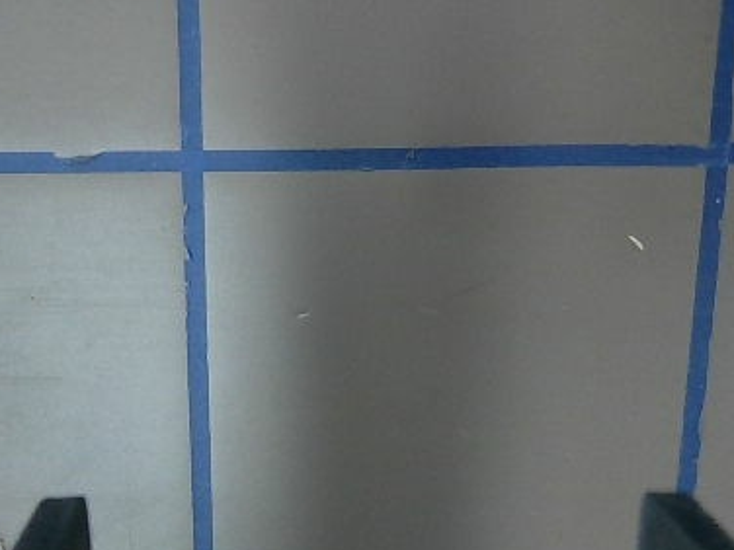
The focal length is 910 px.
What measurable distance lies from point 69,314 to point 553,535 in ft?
0.86

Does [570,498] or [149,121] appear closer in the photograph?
[149,121]

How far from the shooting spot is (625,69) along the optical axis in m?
0.42

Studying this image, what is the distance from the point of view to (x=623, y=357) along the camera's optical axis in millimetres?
445

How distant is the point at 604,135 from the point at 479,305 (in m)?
0.10

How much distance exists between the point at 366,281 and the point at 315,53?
0.350 ft

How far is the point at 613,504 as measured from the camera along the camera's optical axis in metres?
0.46

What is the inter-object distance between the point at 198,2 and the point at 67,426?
210 mm

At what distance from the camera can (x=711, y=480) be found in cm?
46.0

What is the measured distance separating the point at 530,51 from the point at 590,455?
7.68 inches

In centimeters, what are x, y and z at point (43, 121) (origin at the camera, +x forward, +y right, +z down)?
(40.7, -14.7, -7.0)

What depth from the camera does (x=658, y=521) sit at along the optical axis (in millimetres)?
139

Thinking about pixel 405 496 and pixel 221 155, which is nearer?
pixel 221 155

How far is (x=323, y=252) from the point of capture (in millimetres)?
426

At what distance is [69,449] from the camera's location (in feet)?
1.44

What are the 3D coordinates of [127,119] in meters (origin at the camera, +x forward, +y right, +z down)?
(0.409, -0.108, -0.070)

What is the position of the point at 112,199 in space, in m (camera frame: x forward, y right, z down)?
(0.416, -0.118, -0.035)

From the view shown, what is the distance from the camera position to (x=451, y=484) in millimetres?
453

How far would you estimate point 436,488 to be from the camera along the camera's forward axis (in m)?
0.45

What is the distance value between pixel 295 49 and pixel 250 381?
6.15 inches

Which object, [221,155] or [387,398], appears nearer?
[221,155]
